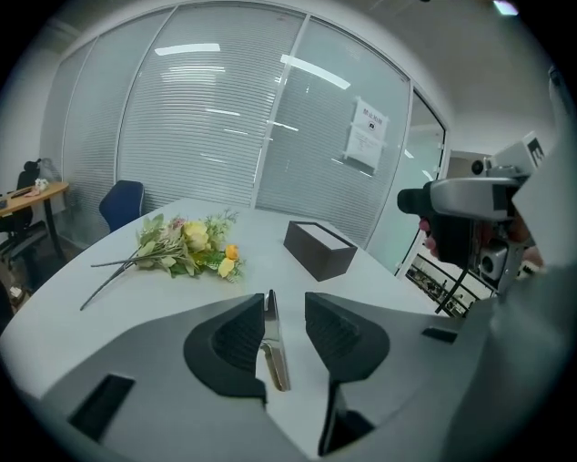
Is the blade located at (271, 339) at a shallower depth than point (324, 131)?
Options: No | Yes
Yes
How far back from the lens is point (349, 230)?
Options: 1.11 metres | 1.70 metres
1.11 metres
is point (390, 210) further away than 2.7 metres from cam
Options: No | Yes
No
